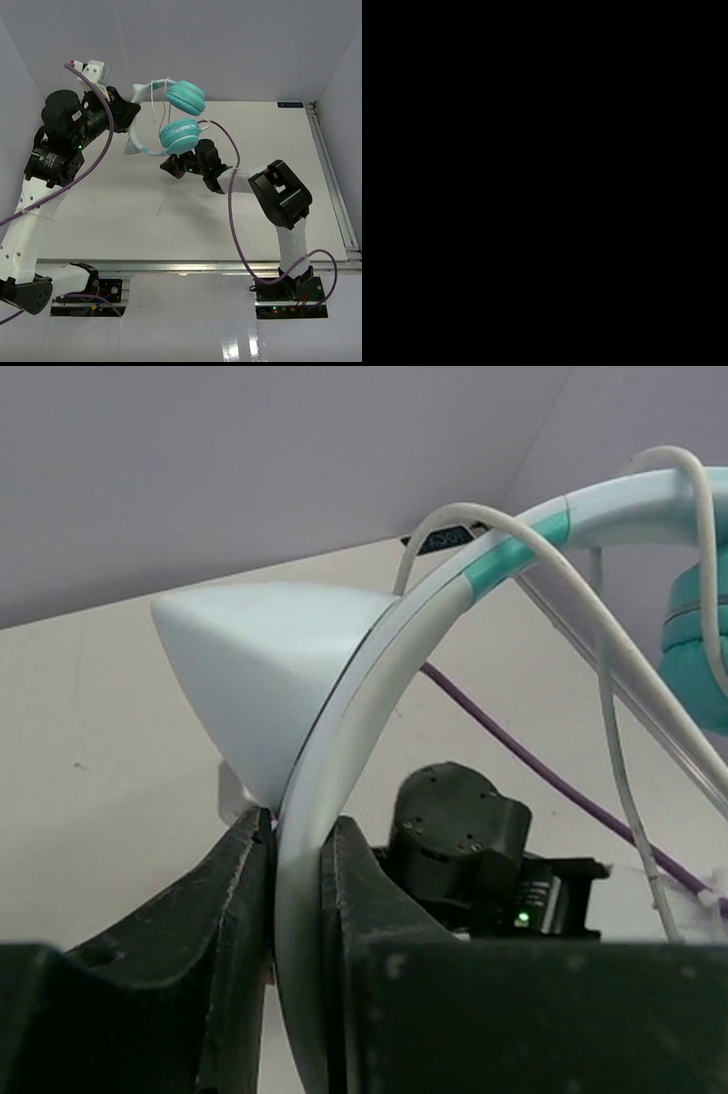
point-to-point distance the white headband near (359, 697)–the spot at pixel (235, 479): 24.7 in
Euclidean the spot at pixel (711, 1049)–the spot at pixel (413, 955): 0.6 in
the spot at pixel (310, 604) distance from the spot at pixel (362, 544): 30.4 in
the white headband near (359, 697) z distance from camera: 5.1 in
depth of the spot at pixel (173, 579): 29.8 in
